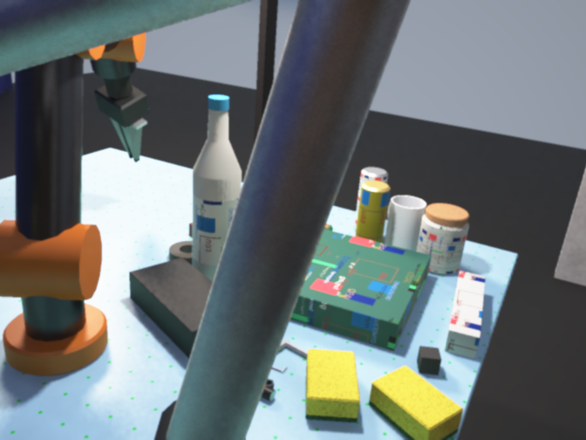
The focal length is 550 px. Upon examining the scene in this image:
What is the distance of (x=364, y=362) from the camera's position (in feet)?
2.471

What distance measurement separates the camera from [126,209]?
117.0 cm

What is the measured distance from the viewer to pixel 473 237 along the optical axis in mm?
2795

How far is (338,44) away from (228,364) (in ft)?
0.651

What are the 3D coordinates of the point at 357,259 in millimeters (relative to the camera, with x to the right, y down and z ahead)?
(110, 67, 933)

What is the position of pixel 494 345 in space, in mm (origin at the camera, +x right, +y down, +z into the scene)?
(714, 444, 1946)

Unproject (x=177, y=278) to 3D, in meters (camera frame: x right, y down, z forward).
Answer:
(-0.172, 0.087, 0.833)

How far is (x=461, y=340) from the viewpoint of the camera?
77.3 centimetres

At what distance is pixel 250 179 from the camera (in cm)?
30.8

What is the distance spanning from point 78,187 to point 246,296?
0.430m

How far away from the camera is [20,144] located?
641 millimetres

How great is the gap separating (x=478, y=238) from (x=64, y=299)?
2.438m

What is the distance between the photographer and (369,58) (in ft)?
0.891

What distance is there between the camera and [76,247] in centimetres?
64.8

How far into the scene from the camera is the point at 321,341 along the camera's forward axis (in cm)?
79.0

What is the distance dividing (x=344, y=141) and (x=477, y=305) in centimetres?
63.0

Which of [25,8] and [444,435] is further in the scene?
[444,435]

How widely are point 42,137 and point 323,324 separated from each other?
17.65 inches

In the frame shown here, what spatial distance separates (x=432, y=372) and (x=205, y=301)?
324 mm
